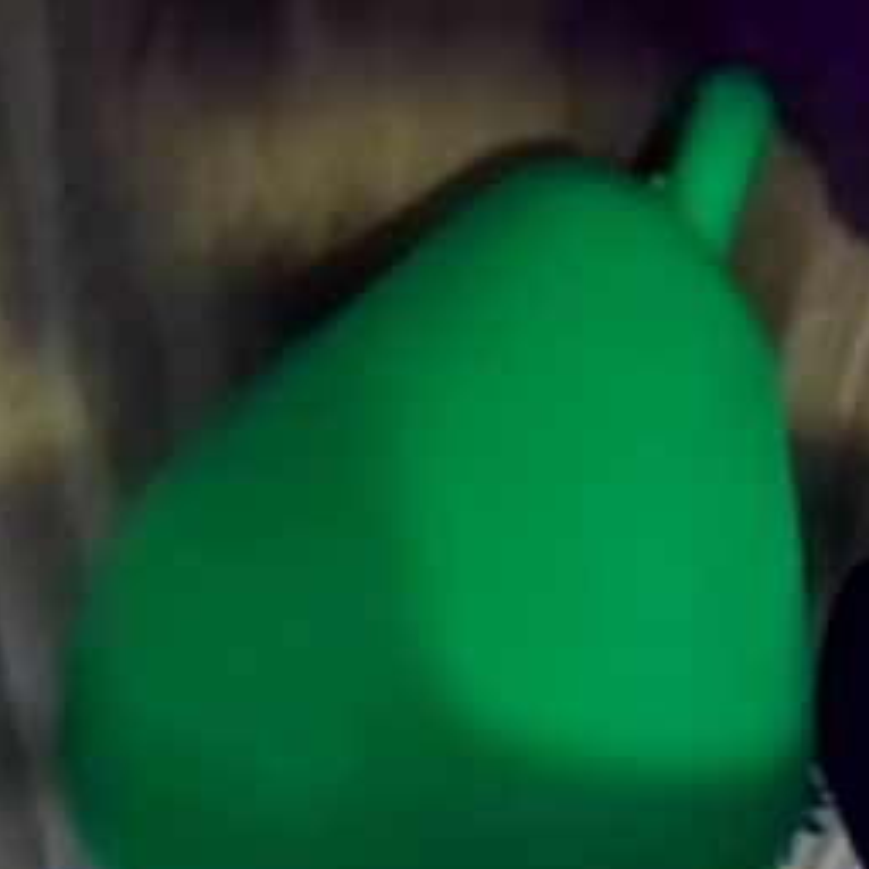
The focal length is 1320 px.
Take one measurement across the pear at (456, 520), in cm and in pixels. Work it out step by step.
Real size ~ 6.2 cm
Edge pixels: (114, 535), (795, 506)
Size in pixels = sqrt((795 - 114)**2 + (535 - 506)**2) = 682 px
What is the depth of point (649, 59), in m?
0.13
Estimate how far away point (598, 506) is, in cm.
10.3
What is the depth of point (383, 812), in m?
0.10
